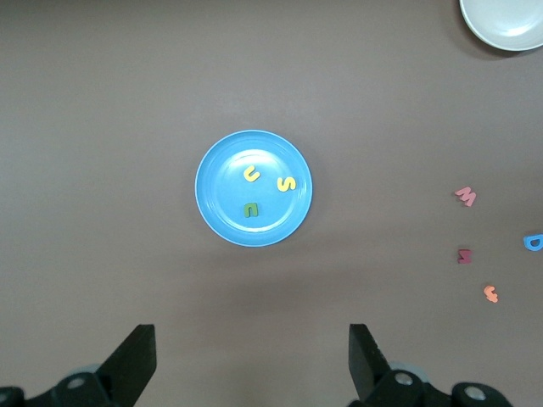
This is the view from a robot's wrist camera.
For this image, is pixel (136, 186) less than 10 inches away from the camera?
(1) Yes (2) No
2
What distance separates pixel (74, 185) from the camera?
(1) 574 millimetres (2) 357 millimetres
1
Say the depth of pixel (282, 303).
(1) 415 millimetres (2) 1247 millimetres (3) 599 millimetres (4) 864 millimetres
3
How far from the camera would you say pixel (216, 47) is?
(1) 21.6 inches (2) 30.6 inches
1
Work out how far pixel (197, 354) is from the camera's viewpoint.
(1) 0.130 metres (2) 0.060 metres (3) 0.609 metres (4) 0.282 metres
3
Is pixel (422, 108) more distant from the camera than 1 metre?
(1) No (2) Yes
1
